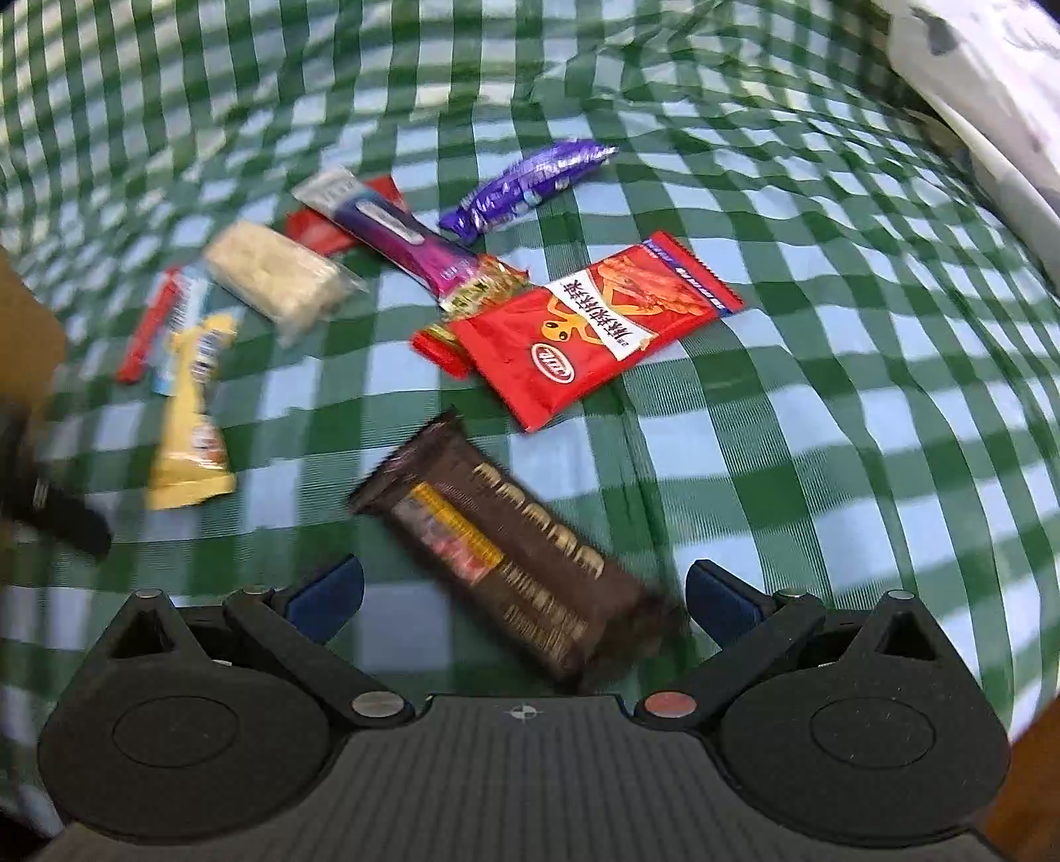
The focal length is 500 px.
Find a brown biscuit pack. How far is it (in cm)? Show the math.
Location: (504, 544)
Opposite edges: (475, 607), (556, 513)
Size in the image = sqrt((556 - 475)**2 + (607 - 513)**2) = 124 px
Actual size ~ 4.2 cm
Distance = focal length * actual size / size in the image = 500 * 4.2 / 124 = 16.9 cm
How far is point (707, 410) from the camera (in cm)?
20.0
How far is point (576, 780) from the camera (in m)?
0.044
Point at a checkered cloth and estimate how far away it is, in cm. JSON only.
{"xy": [829, 412], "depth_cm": 19.6}
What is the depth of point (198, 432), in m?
0.184
